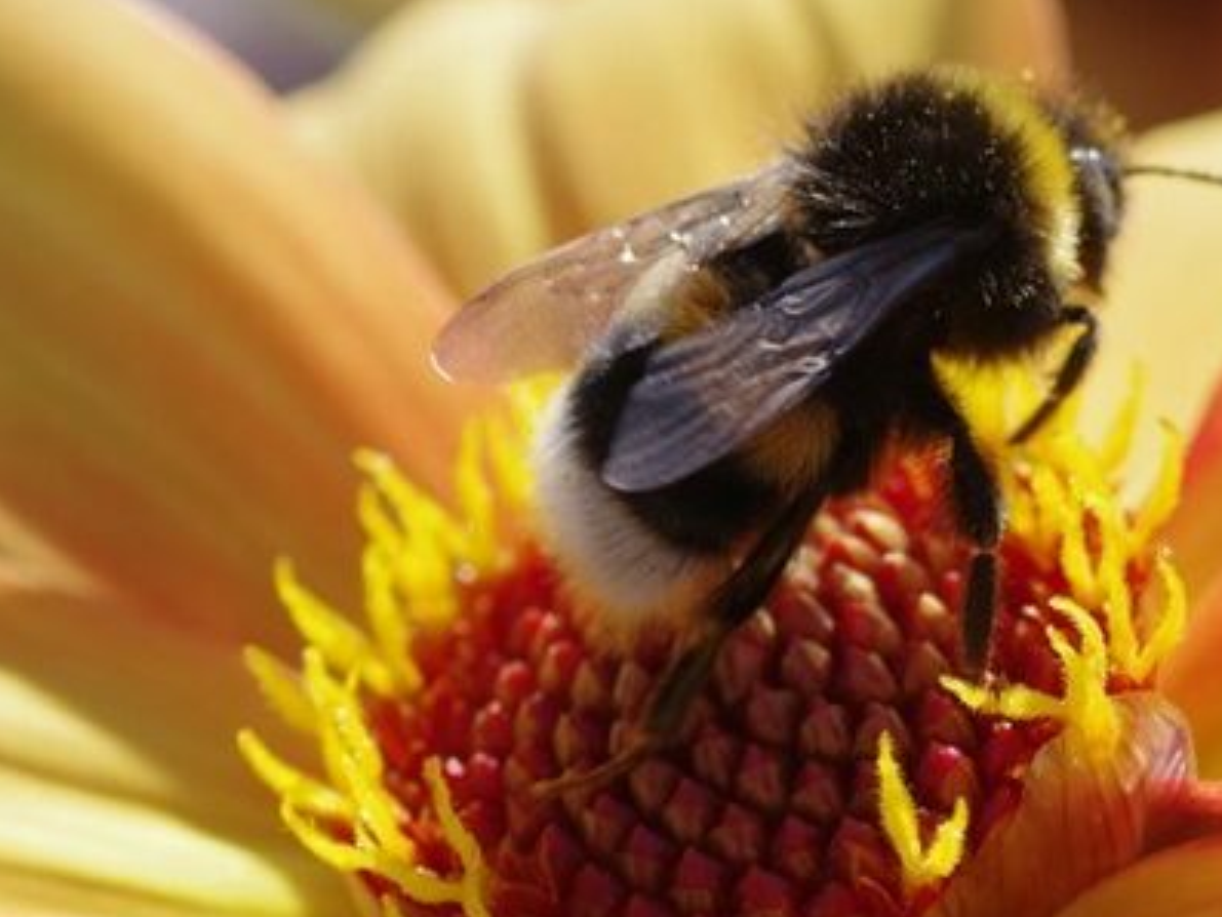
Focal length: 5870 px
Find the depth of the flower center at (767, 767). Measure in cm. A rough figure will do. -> about 14 centimeters
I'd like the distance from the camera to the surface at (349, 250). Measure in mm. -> about 158 millimeters
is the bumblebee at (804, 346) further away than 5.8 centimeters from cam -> yes
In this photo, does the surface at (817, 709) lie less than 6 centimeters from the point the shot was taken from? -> no
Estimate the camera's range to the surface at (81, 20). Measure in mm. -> about 160 millimeters
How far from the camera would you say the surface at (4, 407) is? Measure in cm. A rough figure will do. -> about 16 centimeters
